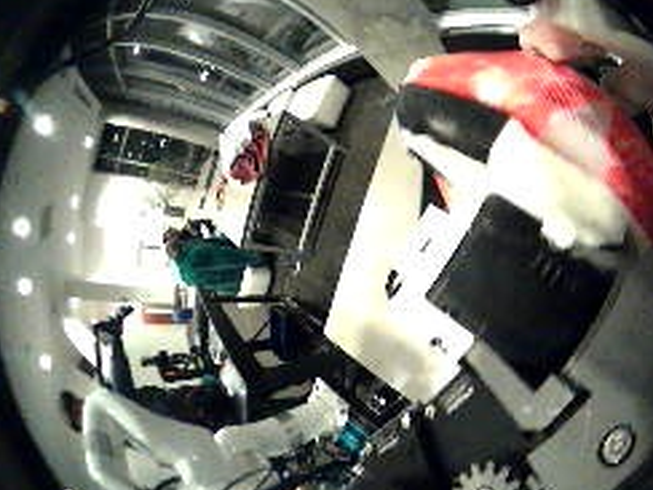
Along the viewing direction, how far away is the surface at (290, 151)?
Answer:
~93.9 in
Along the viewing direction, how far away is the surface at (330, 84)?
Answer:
~59.4 in
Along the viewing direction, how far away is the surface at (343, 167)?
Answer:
~66.2 in
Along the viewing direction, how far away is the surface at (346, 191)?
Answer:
~63.3 in
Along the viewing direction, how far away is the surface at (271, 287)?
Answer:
~87.1 in
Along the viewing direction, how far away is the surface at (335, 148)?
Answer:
~61.2 in
